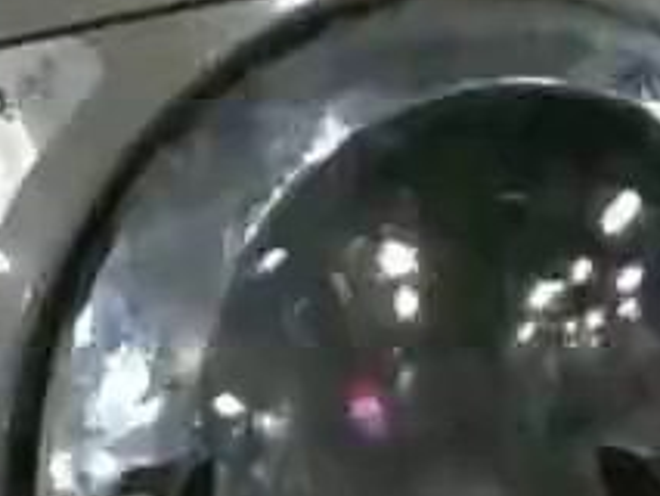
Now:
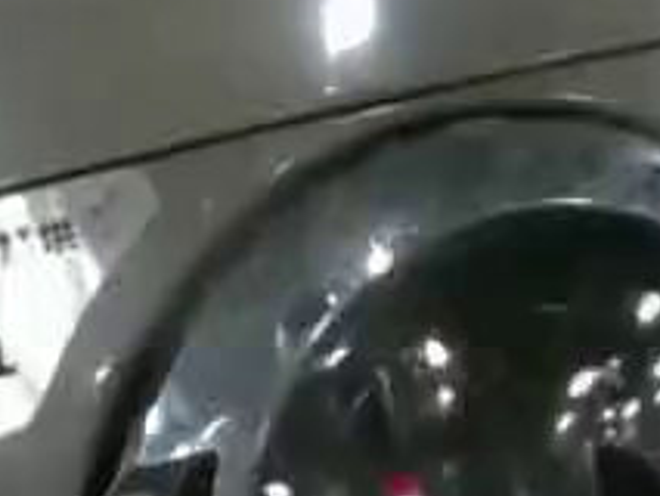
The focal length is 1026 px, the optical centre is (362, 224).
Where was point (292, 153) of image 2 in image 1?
[243, 27]
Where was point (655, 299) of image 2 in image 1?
[622, 193]
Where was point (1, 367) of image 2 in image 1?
out of view
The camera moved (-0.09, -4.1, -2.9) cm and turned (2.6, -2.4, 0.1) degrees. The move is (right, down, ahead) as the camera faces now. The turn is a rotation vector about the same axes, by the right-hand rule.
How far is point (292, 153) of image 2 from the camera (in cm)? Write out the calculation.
In image 1: (243, 27)
Lens distortion: small
With the camera's turn undone = (243, 27) rotated by (-2.6, 2.4, -0.1) degrees = (287, 76)
Disparity in y = 76 - 153 = -77 px
Pixels from centre = 76 - 224 = -148 px
Depth = (focal length × move down - pixels from centre × move ahead) / disparity = (1026 × (-4.1) - (-148) × (-2.9)) / (-77) = (-4206.6 - 429.2) / (-77) = -4635.8 / (-77) = 60.2 cm
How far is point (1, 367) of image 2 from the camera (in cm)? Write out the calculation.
In image 1: out of view, so can't triangulate
Depth by eye ≈ 52.6 cm
